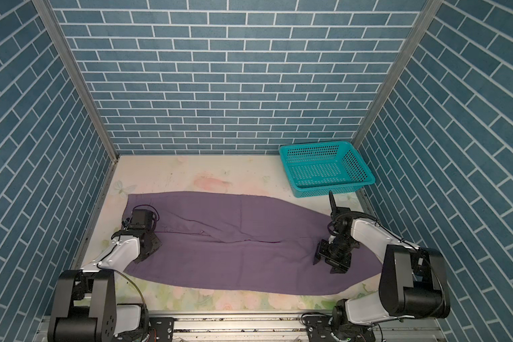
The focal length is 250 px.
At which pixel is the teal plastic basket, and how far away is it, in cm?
(310, 169), 119.0 cm
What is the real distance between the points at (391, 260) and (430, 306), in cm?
9.3
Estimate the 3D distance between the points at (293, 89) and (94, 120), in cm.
85.5
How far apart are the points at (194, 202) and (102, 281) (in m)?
0.627
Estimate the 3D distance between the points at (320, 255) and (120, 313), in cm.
60.4
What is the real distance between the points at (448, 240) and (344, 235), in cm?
31.7
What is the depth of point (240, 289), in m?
0.833
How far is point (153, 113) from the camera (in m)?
1.081
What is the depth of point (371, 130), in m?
1.104
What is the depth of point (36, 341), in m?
0.737
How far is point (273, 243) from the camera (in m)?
0.901
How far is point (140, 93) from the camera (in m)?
1.005
